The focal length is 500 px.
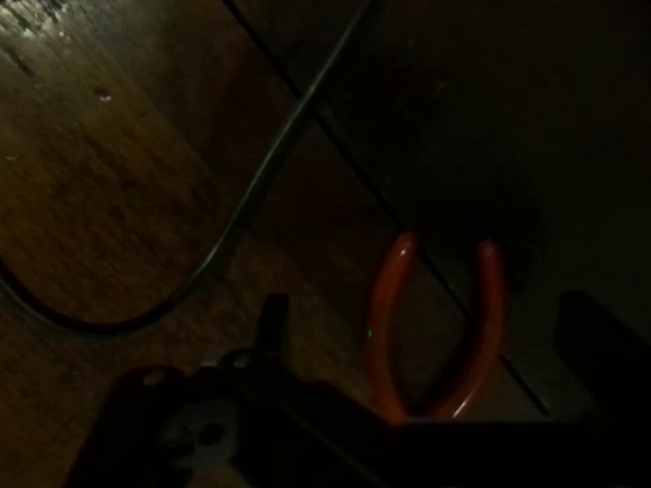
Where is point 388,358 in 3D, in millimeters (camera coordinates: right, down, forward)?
(23, 43, 185)

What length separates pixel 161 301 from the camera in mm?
181

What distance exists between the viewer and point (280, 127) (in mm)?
159

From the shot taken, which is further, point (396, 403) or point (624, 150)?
point (396, 403)

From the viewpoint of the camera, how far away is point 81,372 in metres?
0.193

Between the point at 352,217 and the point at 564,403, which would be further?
the point at 564,403

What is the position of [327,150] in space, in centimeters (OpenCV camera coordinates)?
(0.1, -3.0, 16.1)

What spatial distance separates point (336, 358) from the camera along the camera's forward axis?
187 millimetres

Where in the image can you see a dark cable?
(241, 211)

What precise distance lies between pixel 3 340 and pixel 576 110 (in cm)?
21.8

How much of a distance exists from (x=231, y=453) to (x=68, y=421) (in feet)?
0.393

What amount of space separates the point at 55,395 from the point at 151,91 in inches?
4.94

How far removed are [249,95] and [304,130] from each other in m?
0.020

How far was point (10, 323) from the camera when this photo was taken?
0.613 feet

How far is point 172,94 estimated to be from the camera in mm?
157

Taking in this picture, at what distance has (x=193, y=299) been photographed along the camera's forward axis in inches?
7.11

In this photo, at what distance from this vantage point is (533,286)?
0.577 ft
